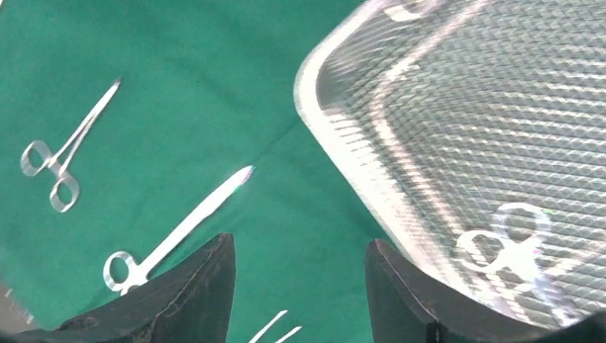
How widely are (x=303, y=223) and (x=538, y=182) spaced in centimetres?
15.0

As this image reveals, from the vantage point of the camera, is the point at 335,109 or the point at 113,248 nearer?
the point at 335,109

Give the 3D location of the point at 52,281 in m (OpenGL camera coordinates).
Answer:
(-0.223, -0.098, -0.376)

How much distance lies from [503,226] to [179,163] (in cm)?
23.0

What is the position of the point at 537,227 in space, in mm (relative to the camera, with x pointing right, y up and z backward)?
(141, -34, -253)

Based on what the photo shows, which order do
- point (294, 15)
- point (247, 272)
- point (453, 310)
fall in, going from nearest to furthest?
point (453, 310), point (294, 15), point (247, 272)

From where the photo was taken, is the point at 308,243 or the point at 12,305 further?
the point at 12,305

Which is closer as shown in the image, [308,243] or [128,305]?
[128,305]

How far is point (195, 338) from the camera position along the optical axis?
0.094m

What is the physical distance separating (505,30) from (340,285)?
0.625 feet

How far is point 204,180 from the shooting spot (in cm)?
32.0

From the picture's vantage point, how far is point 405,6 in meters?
0.208

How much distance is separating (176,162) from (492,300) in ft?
0.790

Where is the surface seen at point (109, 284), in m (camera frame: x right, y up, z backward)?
(-0.163, -0.095, -0.355)

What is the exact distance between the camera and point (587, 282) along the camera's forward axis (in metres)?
0.246

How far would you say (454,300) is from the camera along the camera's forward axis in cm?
8.7

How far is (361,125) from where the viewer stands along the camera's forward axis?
280 millimetres

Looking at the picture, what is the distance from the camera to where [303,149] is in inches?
11.60

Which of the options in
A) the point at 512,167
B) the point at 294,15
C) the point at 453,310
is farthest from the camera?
the point at 294,15

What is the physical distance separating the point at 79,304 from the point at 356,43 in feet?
1.054

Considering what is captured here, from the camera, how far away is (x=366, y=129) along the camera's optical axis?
0.279m

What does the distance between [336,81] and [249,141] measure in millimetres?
82

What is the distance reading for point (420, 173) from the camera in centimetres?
27.2
